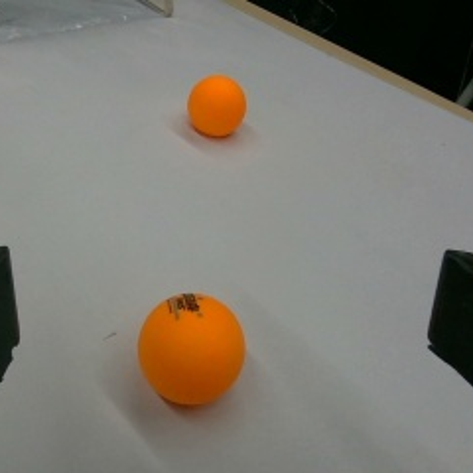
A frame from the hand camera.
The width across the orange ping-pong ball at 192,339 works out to 38 millimetres.
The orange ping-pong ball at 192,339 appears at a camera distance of 144 millimetres.
